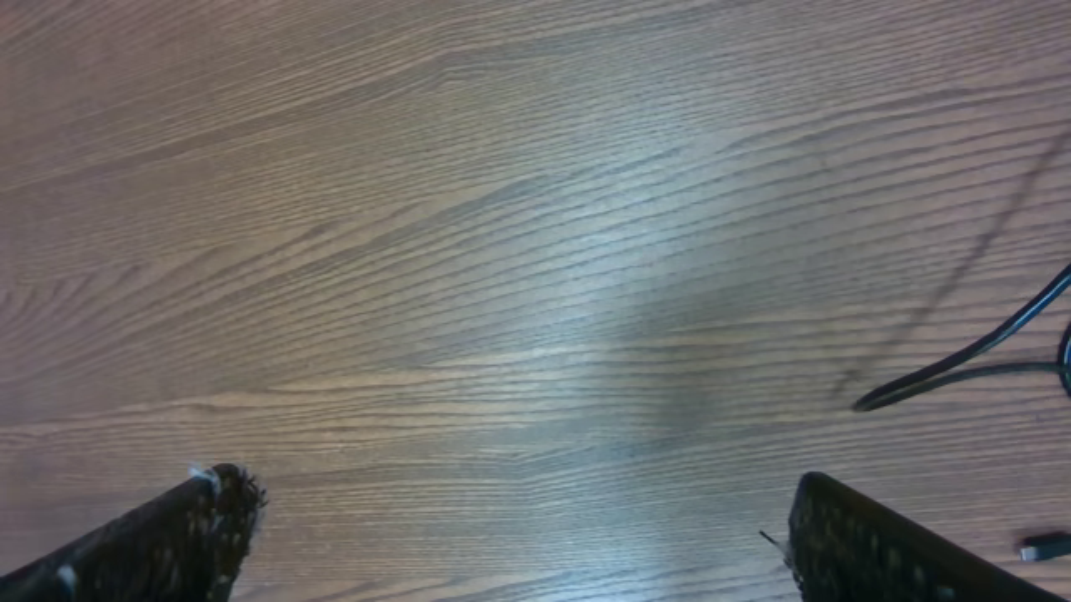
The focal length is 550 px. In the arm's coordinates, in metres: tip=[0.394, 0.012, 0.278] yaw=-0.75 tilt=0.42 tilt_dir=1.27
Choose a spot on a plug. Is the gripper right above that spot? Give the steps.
Plug: pixel (1041, 547)
Where the gripper would land: (613, 327)
Gap right in the picture ≈ 0.256 m
Gap up in the picture ≈ -0.125 m
Picture right, in the arm's axes = (cos(yaw), sin(yaw)) = (cos(-0.75), sin(-0.75)) = (0.732, -0.682)
Picture up, in the arm's axes = (-sin(yaw), cos(yaw)) = (0.682, 0.732)
Move = gap right * picture right + gap up * picture up = 0.256 * (0.732, -0.682) + (-0.125) * (0.682, 0.732) = (0.102, -0.266) m
Target = tip + move = (0.394, 0.012) + (0.102, -0.266) = (0.496, -0.254) m
Distance to move = sqrt(0.102^2 + (-0.266)^2) = 0.285 m
Lined up (within 0.02 m)? 0.285 >= 0.02, so no
